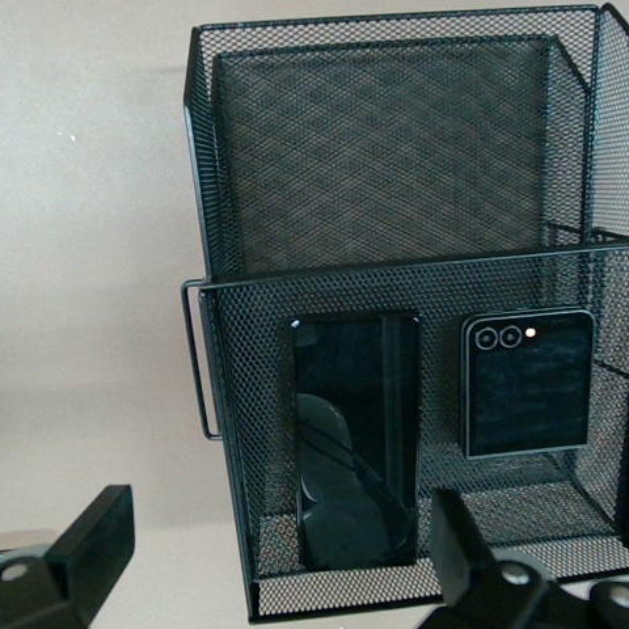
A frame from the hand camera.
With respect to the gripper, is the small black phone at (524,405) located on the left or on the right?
Right
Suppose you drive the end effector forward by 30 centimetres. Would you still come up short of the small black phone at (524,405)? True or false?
False
